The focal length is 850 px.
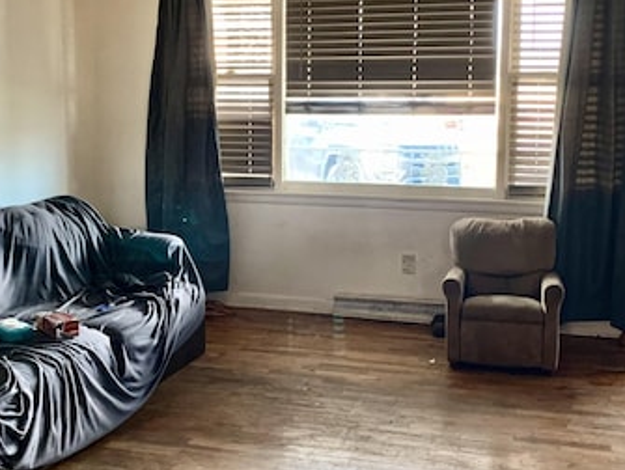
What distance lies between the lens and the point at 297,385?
401cm

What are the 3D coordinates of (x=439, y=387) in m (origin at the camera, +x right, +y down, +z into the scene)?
(0.58, 0.70, 4.01)

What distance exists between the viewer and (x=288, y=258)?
17.2 feet

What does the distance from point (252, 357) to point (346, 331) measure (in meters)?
0.70

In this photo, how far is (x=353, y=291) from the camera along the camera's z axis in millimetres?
5167

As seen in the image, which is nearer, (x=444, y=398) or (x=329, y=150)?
(x=444, y=398)

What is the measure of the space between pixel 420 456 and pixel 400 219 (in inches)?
78.2

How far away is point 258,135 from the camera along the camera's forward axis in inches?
204

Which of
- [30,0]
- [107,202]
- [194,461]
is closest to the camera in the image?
[194,461]

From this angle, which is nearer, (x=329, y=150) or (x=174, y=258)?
(x=174, y=258)

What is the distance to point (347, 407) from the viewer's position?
3.74m

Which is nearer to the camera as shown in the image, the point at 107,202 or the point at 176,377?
the point at 176,377

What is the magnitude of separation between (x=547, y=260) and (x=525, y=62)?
1.12 meters

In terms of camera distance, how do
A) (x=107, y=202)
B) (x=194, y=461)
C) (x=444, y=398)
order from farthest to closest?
(x=107, y=202) > (x=444, y=398) > (x=194, y=461)

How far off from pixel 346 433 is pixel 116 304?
3.95 feet

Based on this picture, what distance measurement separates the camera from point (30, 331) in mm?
3373

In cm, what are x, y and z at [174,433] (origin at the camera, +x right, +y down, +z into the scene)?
(-55, 79, 341)

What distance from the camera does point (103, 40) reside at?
524cm

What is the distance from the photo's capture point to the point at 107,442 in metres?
3.31

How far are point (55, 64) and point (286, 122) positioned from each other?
1.41 m

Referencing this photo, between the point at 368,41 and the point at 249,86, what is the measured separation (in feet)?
2.56

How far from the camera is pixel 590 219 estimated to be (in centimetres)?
456

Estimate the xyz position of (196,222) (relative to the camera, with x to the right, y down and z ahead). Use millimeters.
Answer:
(-703, -75, 5133)
